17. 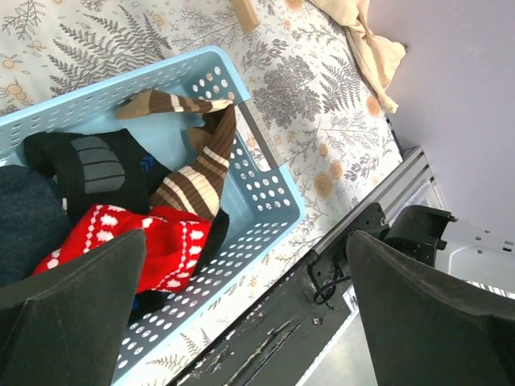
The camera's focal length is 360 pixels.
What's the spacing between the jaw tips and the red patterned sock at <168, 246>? Around 17.5 centimeters.
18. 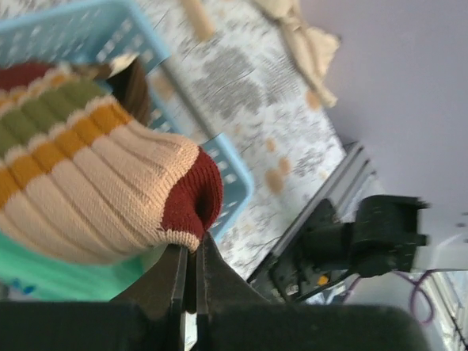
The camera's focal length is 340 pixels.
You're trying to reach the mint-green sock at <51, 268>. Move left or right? Left.
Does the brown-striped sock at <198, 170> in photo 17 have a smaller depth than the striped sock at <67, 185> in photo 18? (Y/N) N.
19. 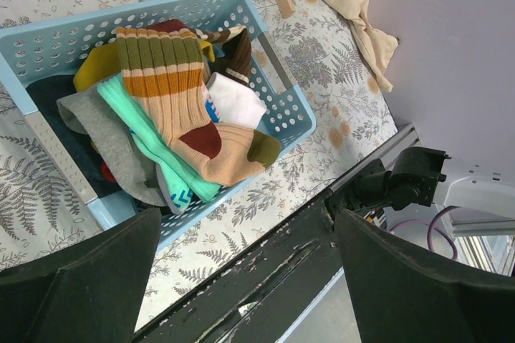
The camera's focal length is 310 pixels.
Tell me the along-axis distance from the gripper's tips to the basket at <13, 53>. Around 15.3 centimeters.
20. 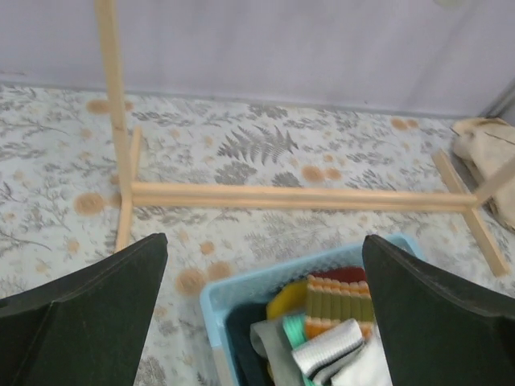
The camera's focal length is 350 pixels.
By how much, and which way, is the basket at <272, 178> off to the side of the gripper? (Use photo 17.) 2.4 centimeters right.
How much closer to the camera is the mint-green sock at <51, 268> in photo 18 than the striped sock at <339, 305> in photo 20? 19.1 centimeters.
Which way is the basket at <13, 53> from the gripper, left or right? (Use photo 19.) Left.
